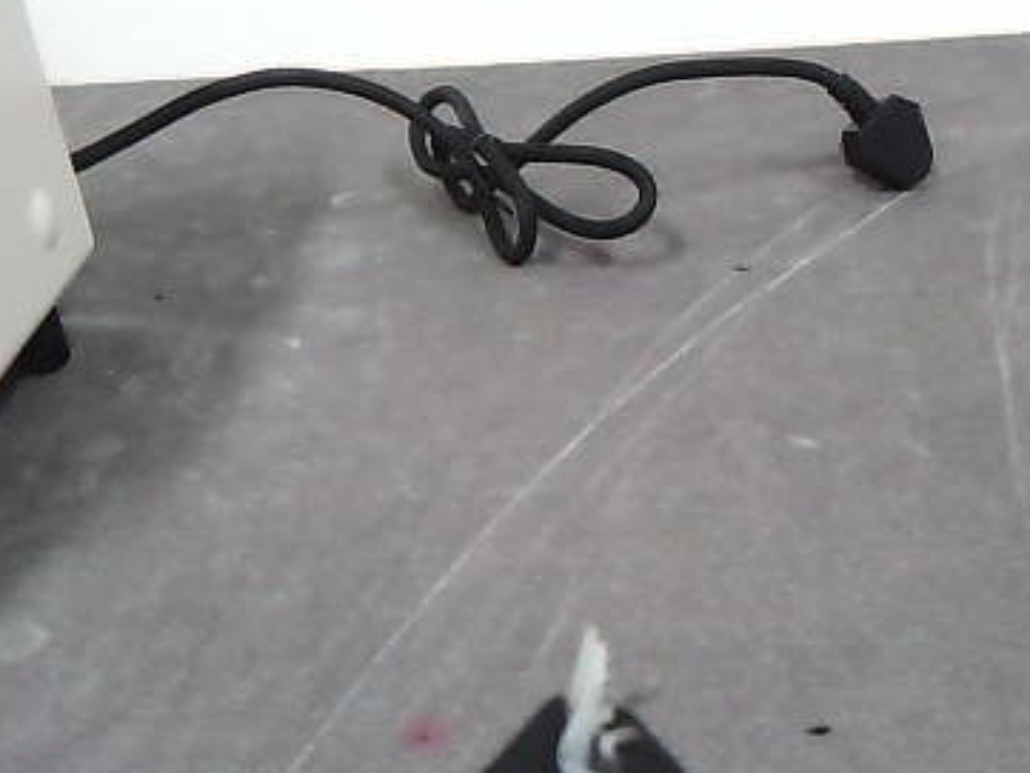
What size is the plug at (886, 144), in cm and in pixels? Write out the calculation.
Actual span ~ 3.5 cm
Opposite edges: (873, 104), (901, 188)
Apparent span = sqrt((901 - 873)**2 + (188 - 104)**2) = 89 px
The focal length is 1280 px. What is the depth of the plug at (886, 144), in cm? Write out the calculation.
Depth = focal length * actual span / apparent span = 1280 * 3.5 / 89 = 50.3 cm
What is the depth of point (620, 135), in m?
0.605
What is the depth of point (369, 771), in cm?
28.4
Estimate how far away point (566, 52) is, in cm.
70.8
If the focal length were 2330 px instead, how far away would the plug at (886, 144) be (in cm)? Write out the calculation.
Depth = focal length * actual span / apparent span = 2330 * 3.5 / 89 = 91.6 cm
